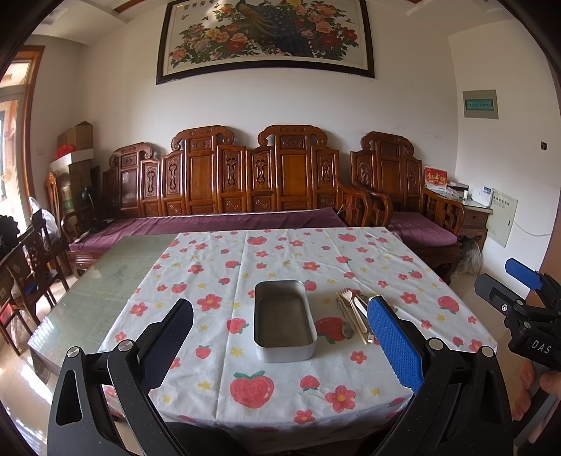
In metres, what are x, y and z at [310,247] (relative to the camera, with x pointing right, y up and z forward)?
(0.118, -0.032, 0.822)

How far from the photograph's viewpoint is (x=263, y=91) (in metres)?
1.36

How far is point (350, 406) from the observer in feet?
0.91

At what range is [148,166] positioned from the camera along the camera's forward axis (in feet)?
4.87

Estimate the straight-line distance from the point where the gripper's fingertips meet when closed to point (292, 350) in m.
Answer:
0.29

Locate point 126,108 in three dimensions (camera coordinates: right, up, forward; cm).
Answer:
(-137.1, 116.4, 128.9)

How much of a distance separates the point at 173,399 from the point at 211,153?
5.139 feet

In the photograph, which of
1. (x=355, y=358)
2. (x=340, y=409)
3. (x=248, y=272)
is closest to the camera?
(x=340, y=409)

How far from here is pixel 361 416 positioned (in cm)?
26.1

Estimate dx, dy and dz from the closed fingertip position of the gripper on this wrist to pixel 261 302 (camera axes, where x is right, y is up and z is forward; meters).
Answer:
(-0.049, -0.131, 0.408)

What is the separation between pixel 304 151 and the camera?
1509mm

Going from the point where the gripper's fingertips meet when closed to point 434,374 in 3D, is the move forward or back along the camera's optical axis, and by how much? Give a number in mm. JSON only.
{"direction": "back", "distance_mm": 83}

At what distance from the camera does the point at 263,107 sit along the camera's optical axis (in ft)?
4.66

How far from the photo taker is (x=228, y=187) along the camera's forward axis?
5.071 feet

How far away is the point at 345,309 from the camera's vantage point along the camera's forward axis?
20.00 inches

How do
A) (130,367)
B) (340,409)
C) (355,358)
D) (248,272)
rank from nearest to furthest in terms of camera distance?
(130,367) → (340,409) → (355,358) → (248,272)

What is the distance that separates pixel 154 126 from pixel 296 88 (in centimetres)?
119.2

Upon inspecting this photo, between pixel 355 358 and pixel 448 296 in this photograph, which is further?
pixel 448 296

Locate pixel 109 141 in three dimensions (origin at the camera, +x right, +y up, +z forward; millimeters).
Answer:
(-1597, 905, 1388)

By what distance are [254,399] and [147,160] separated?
6.021 feet

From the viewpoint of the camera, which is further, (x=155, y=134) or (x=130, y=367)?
(x=155, y=134)

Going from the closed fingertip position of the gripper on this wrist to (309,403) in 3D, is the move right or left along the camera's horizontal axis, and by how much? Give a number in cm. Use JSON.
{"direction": "right", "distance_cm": 5.1}

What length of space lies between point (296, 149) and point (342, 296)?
4.160ft

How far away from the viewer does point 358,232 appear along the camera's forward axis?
37.48 inches

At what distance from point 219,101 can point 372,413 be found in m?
1.88

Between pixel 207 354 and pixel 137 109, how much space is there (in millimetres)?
1975
